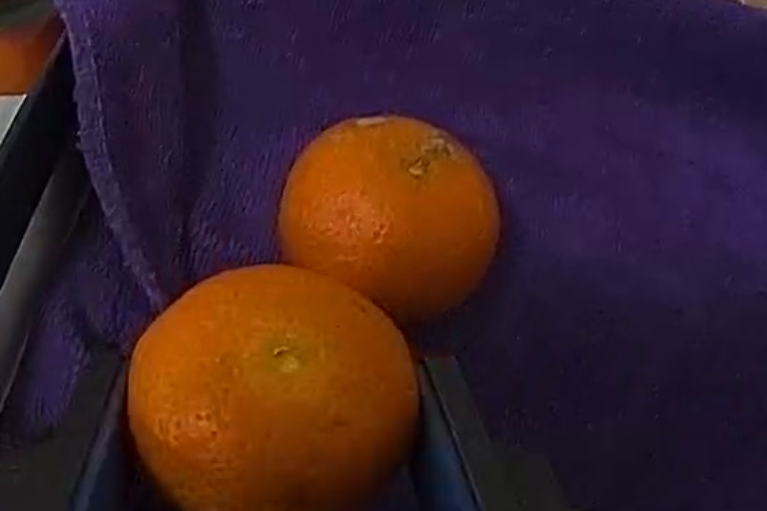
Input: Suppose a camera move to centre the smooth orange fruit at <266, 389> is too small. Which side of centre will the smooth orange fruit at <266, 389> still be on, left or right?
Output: Left
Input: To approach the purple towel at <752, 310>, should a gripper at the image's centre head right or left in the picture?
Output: Right
